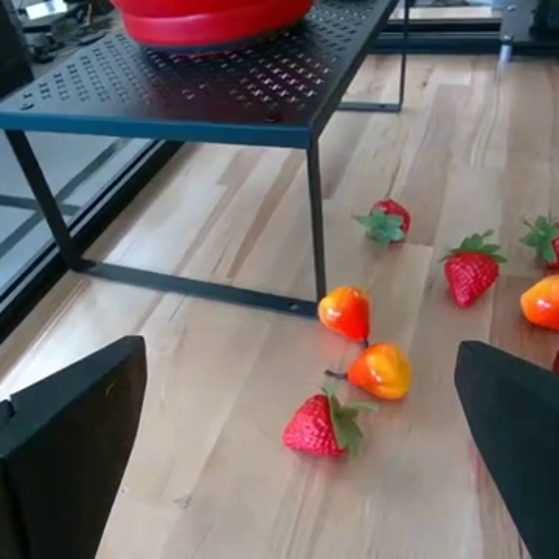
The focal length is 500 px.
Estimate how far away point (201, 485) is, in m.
0.264
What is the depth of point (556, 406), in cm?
7.6
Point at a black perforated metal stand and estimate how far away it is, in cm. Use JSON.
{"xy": [255, 95], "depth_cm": 28.6}
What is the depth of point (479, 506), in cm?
23.7
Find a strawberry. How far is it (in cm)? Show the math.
Position in the image: (472, 261)
Endpoints: (451, 286), (498, 246)
Apparent size = sqrt((498 - 451)^2 + (286 - 246)^2) = 62 px
True size: about 4.1 cm
Distance from the camera = focal length * true size / apparent size = 500 * 4.1 / 62 = 33.1 cm
